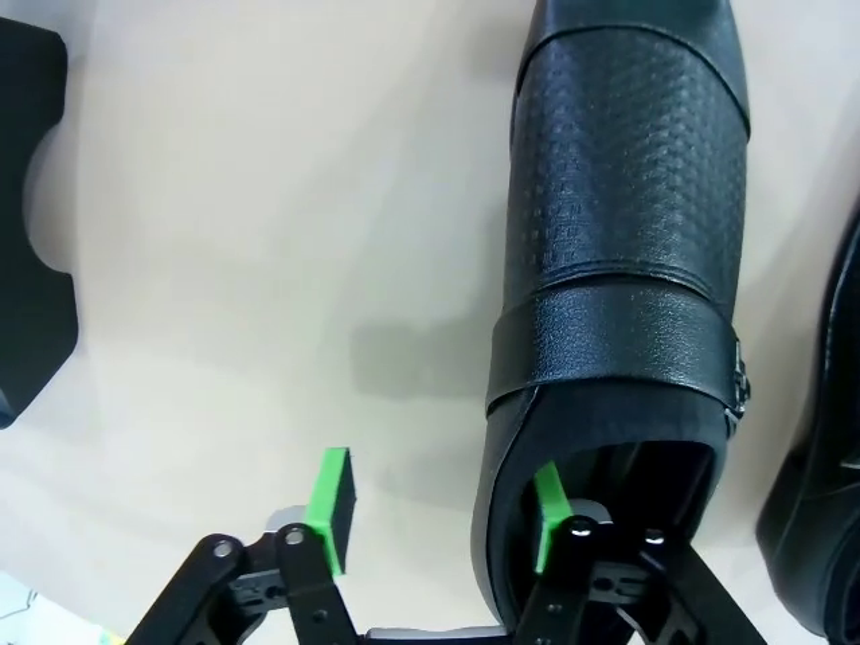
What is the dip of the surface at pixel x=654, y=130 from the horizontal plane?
26°
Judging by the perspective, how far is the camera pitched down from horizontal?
68°
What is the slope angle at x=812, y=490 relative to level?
89°
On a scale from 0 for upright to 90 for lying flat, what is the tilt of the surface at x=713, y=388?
46°
